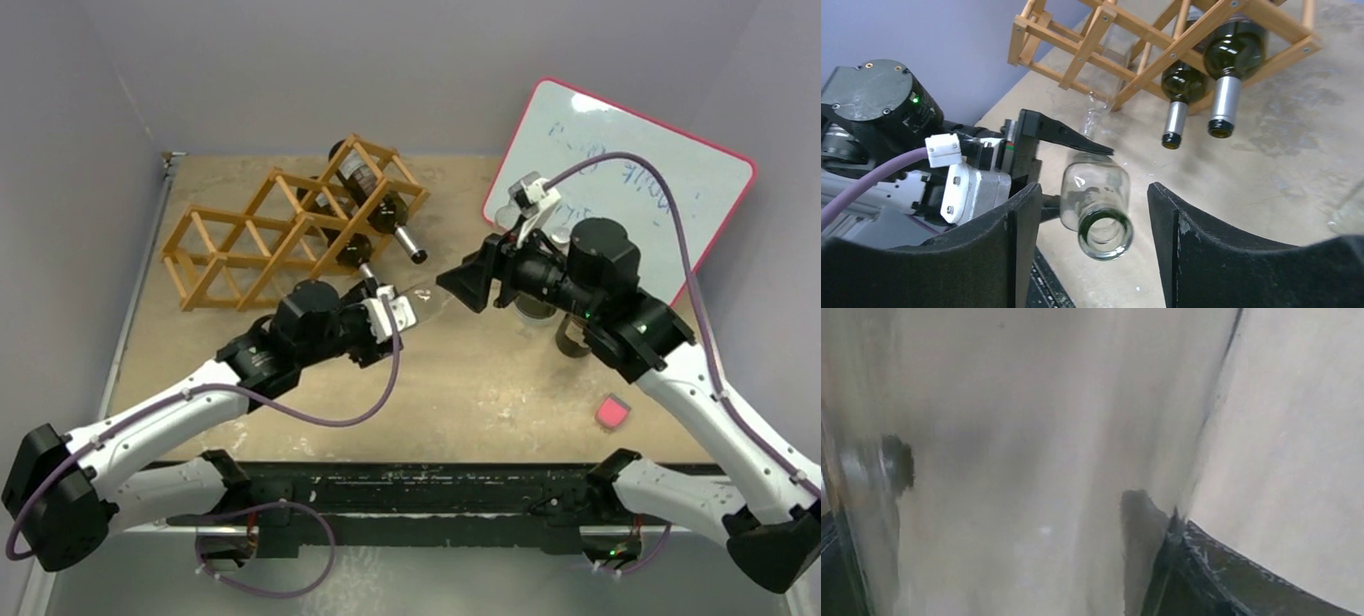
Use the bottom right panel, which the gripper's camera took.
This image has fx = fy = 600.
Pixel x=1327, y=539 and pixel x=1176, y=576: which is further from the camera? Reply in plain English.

My answer is pixel x=1327, y=539.

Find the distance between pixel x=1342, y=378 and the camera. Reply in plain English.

29.6 centimeters from the camera.

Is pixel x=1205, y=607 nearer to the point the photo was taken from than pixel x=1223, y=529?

yes

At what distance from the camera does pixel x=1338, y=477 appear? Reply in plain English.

I'd estimate 29.1 centimeters.

